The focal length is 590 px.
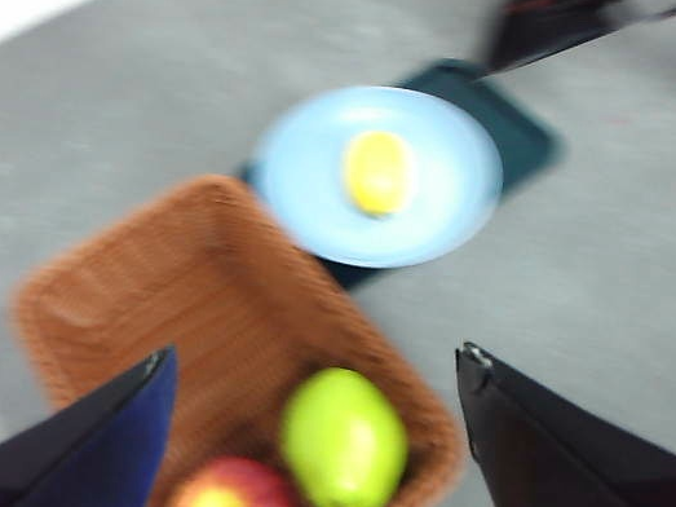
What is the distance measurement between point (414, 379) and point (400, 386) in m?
0.010

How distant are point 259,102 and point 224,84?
0.165 ft

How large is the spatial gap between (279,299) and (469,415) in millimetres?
355

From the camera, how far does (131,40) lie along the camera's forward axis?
677 mm

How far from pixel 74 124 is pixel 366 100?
0.308 m

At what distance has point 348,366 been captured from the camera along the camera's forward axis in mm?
415

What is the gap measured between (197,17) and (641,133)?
19.59 inches

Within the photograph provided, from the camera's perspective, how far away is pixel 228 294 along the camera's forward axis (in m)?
0.477

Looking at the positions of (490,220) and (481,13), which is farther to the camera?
(481,13)

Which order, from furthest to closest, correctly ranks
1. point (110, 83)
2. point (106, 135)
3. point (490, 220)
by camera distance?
point (110, 83) > point (106, 135) > point (490, 220)

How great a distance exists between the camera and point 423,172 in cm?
53.7

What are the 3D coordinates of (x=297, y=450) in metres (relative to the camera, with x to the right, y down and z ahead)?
(-0.007, 0.033, 0.100)

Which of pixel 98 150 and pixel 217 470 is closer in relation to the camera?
pixel 217 470

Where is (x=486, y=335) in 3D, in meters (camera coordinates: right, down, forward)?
(0.113, 0.063, 0.454)

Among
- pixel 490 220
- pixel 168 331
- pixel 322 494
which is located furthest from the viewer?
pixel 490 220

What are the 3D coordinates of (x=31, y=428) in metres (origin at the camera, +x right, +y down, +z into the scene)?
(-0.041, 0.023, 0.078)

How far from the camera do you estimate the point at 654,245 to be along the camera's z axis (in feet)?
1.599

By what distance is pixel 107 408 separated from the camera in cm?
8.6

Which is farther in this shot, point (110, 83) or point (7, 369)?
point (110, 83)

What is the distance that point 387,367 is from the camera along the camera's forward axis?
0.379m

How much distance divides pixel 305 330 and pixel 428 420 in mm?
121

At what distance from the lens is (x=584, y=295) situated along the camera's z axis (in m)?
0.467

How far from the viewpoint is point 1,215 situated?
0.553 meters
